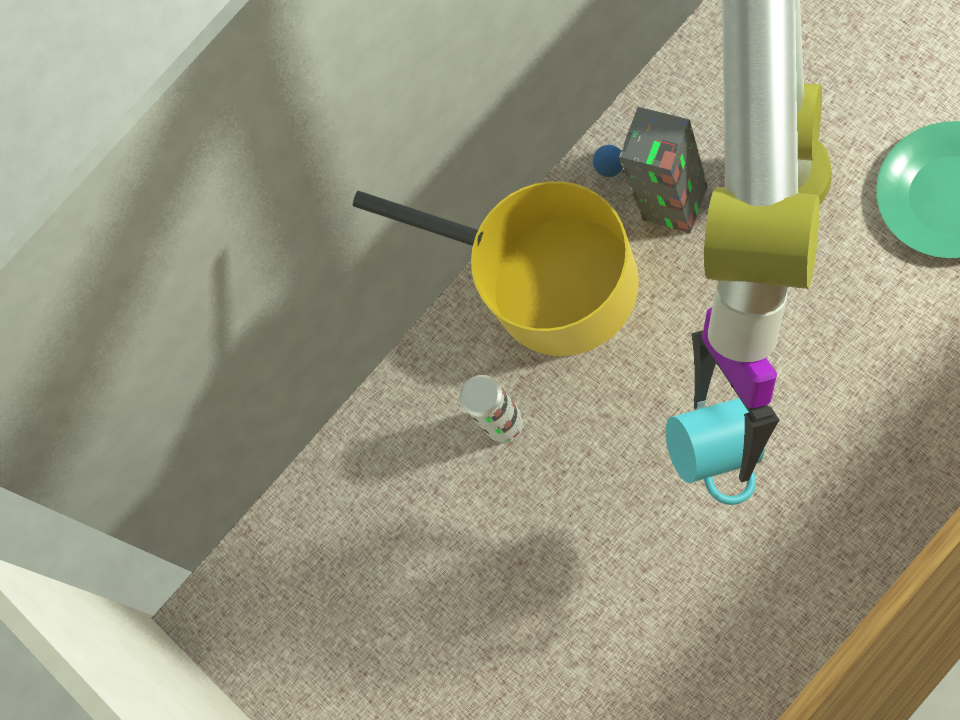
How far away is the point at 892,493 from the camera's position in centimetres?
201.9

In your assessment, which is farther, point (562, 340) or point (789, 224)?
point (562, 340)

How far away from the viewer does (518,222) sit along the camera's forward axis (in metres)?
2.19

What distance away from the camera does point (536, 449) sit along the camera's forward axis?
2.14m

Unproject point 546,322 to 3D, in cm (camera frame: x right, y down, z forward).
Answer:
(8.7, -4.9, 218.4)

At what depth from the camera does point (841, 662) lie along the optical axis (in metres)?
1.51

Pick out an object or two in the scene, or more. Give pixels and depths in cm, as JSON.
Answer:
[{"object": "ball", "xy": [607, 161], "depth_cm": 219.1}, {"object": "box", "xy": [664, 169], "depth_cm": 199.0}]

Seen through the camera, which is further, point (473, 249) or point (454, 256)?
point (454, 256)

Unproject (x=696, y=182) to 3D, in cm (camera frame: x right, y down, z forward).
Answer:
(27.6, -22.6, 212.6)

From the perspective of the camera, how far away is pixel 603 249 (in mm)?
2195

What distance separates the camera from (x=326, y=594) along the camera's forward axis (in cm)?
214.8

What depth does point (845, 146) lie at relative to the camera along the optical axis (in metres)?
2.16

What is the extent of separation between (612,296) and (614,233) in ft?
0.54

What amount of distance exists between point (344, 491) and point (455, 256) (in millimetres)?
821

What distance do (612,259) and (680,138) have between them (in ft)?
0.80

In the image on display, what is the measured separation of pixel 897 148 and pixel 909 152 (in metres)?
0.02

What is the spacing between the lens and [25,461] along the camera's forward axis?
2302 millimetres

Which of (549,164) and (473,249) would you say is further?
(549,164)
